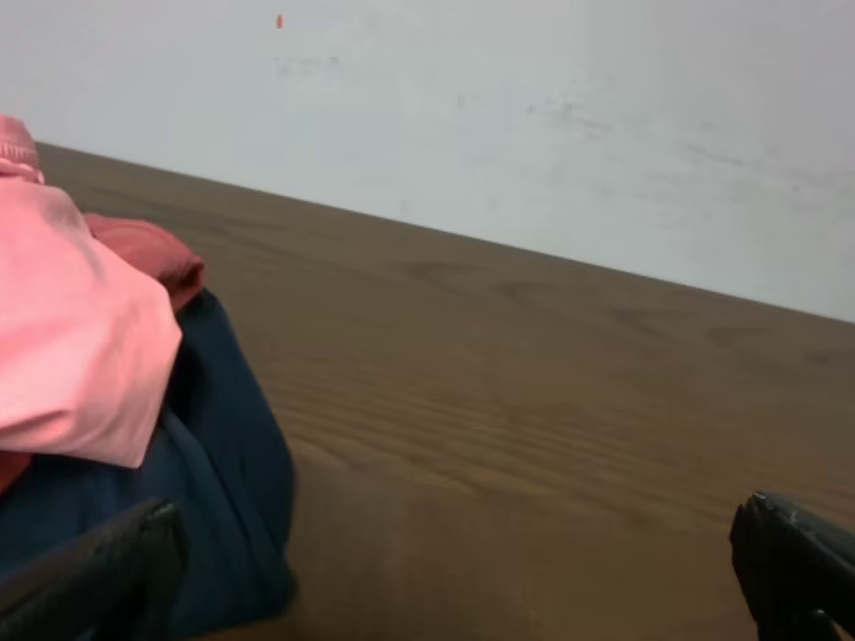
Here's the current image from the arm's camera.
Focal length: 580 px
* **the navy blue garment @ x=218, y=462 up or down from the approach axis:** down
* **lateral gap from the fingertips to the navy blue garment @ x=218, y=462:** left 106 mm
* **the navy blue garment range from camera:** 253 mm
